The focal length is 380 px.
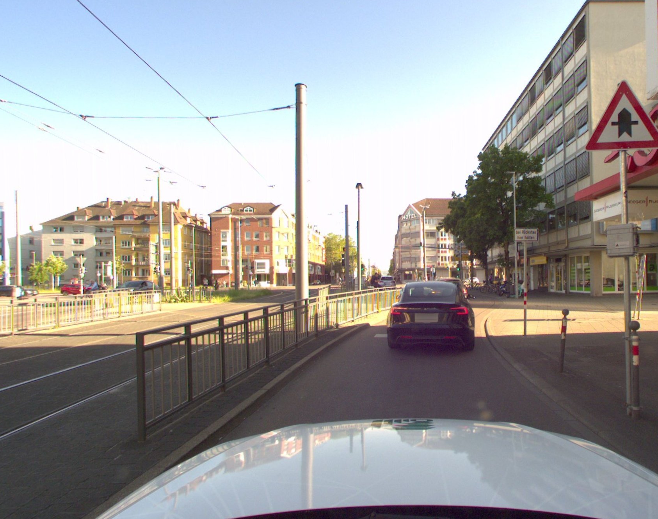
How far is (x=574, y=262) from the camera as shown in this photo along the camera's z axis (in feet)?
84.8

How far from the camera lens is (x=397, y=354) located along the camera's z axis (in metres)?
7.06

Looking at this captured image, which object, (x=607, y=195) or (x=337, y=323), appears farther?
(x=337, y=323)

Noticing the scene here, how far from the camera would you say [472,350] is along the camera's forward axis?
698cm

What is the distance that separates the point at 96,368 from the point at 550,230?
32054 mm

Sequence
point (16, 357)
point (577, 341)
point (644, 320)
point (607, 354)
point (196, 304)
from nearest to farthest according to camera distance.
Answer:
point (607, 354) < point (577, 341) < point (16, 357) < point (644, 320) < point (196, 304)

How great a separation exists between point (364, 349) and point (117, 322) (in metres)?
10.2

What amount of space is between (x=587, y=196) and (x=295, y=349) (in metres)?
7.52

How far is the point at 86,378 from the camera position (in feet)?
20.5

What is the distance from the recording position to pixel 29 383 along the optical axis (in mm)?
6096

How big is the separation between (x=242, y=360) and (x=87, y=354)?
427 cm

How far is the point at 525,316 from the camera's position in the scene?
489 inches

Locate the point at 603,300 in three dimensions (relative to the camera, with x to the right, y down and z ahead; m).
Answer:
(15.57, 2.31, 18.96)

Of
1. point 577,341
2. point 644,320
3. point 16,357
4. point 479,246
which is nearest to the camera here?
point 577,341

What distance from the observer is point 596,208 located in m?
8.10

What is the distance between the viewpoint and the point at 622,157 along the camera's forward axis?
3.62 metres

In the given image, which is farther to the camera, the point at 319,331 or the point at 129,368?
the point at 319,331

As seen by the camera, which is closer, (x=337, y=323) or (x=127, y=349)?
(x=127, y=349)

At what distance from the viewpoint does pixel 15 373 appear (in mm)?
6735

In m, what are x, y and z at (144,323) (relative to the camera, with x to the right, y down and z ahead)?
(-5.92, 2.15, 13.85)

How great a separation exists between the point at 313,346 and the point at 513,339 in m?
4.63

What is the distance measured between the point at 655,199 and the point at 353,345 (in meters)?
7.24

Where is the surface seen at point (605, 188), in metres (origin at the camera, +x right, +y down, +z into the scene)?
(6.05, -1.56, 7.39)
